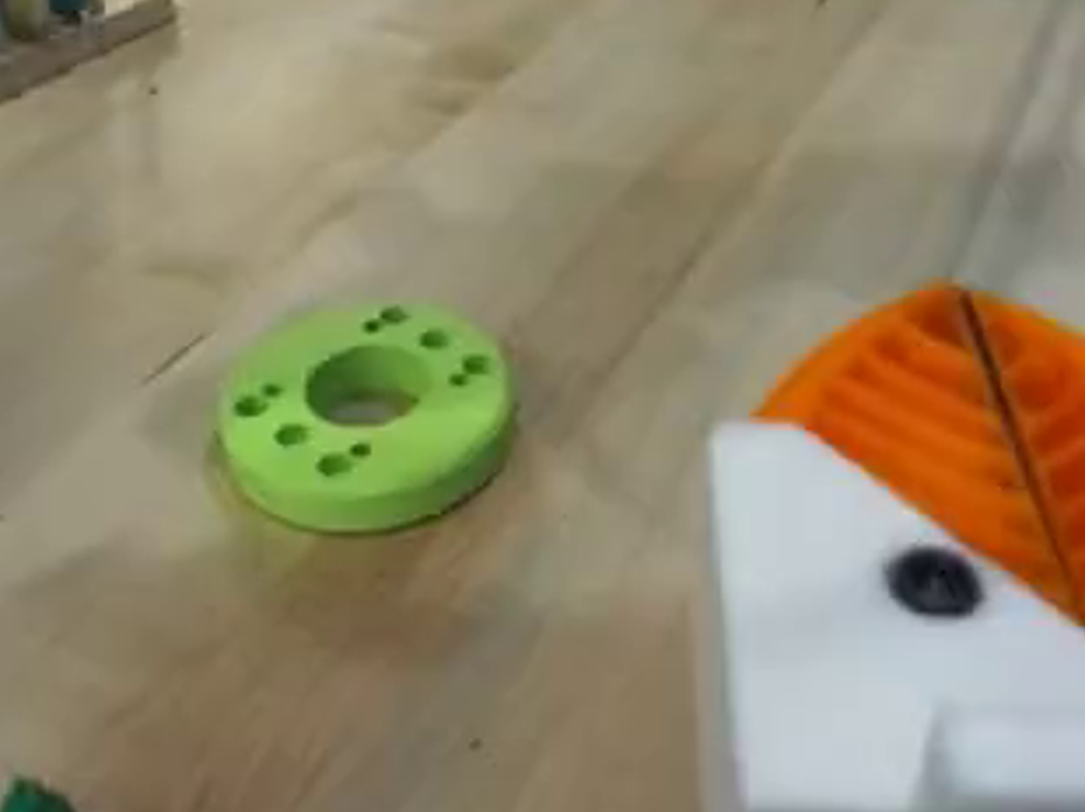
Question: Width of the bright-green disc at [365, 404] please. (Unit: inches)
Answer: 3.4 inches

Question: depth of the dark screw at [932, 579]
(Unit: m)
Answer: 0.116 metres

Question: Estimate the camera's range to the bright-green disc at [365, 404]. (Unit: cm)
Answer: 40.9 centimetres

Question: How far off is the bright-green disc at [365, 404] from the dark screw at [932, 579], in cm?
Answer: 31.7 centimetres

